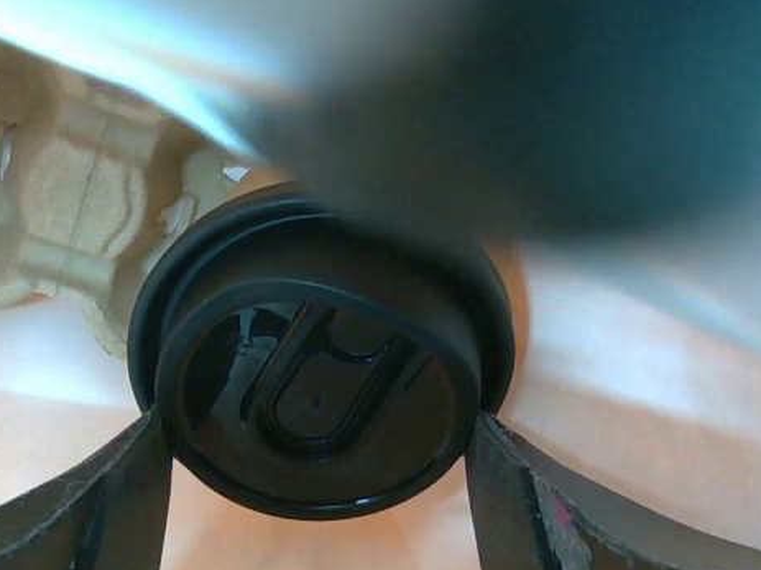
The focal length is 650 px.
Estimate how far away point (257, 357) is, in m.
0.14
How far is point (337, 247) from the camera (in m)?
0.13
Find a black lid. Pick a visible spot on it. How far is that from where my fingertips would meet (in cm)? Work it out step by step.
Where the fingertips would meet: at (320, 429), depth ≈ 14.9 cm
Black lid: at (319, 363), depth ≈ 13.9 cm
Forward = object depth - fingertip depth = 13.9 - 14.9 = -1.0 cm
Right of the fingertips ≈ 0.0 cm
Down from the fingertips ≈ -1.6 cm
Total distance = √(forward² + right² + down²) = √((-1.0)² + 0.0² + (-1.6)²) = 1.9 cm
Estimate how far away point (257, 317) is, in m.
0.13
